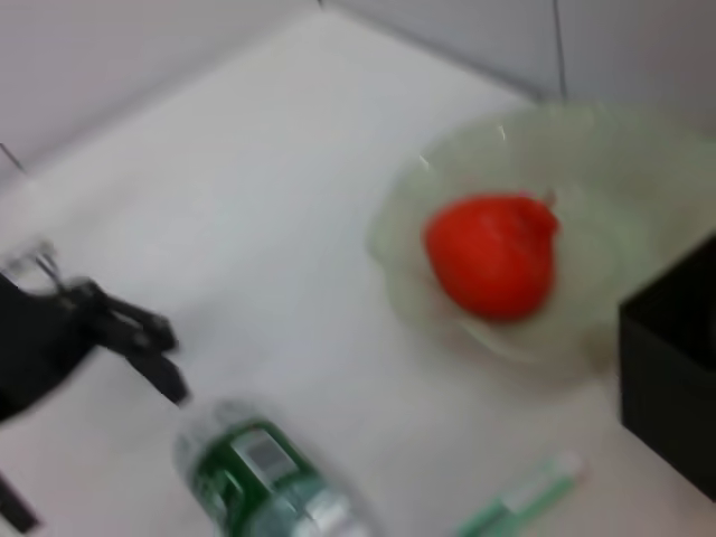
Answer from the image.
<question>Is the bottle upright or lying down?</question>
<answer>The bottle is lying on its side.</answer>
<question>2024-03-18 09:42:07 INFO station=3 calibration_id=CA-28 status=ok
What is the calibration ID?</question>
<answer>The calibration ID is CA-28.</answer>
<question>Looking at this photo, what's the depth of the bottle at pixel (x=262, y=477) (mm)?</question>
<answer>Roughly 343 millimetres</answer>
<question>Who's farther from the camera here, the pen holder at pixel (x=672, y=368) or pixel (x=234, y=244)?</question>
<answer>Pixel (x=234, y=244)</answer>
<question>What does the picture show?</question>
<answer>A blurry view of a white surface with several objects on it, including a pale dish, and a black gripper at the left edge.</answer>
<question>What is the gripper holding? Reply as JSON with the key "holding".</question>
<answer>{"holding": null}</answer>
